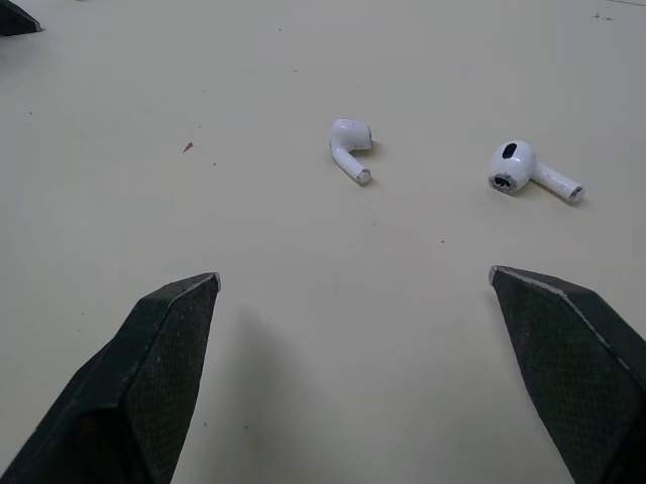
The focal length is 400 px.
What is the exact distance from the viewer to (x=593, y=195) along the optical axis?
136 millimetres

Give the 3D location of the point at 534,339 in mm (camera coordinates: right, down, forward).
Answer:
(44, 20, 82)

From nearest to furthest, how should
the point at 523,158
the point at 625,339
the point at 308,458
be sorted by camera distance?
1. the point at 625,339
2. the point at 308,458
3. the point at 523,158

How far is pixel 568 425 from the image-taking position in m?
0.070

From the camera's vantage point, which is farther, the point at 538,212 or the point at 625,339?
the point at 538,212

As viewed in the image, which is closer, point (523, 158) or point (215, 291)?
point (215, 291)

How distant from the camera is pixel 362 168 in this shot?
145 mm

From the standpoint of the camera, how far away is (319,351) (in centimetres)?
10.9

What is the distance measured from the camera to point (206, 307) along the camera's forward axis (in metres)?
0.092

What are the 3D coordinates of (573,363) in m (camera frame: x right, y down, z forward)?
(0.044, 0.022, 0.069)

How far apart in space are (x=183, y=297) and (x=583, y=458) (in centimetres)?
7.7

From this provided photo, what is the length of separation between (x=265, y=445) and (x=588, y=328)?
74mm

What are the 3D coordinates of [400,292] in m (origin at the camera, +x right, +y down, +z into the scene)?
(0.022, 0.015, 0.119)

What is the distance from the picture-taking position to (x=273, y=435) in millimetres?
96

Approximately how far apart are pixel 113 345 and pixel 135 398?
1.1 cm

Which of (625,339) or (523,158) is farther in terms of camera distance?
(523,158)

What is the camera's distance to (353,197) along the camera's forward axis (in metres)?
0.147

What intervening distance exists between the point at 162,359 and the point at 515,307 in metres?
0.076

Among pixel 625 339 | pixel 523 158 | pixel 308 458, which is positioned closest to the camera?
pixel 625 339

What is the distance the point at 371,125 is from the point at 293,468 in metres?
0.133

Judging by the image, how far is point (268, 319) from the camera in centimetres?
11.6

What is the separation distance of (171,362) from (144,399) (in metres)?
0.010

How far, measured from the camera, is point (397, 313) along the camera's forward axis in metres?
0.115
